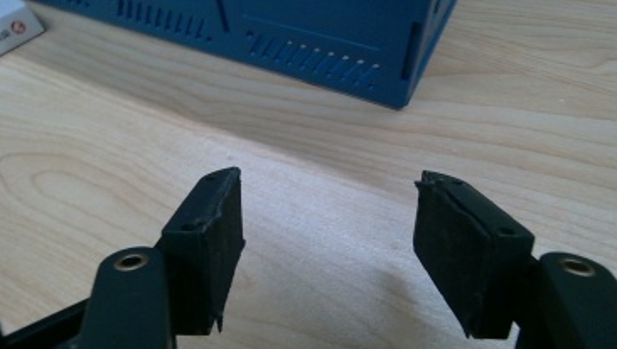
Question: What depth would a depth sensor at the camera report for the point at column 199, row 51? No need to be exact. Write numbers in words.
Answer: One hundred eighty-seven millimetres

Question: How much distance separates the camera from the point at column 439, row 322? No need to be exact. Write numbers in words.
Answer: One hundred eleven millimetres

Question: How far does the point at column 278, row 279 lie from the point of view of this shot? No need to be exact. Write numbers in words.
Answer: One hundred twenty-one millimetres

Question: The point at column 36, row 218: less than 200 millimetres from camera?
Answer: Yep

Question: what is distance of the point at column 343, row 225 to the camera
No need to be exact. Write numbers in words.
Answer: One hundred thirty-one millimetres

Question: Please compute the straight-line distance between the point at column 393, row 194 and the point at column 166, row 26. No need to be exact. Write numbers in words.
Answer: One hundred thirty-nine millimetres

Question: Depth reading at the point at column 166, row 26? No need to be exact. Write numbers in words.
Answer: One hundred eighty-three millimetres

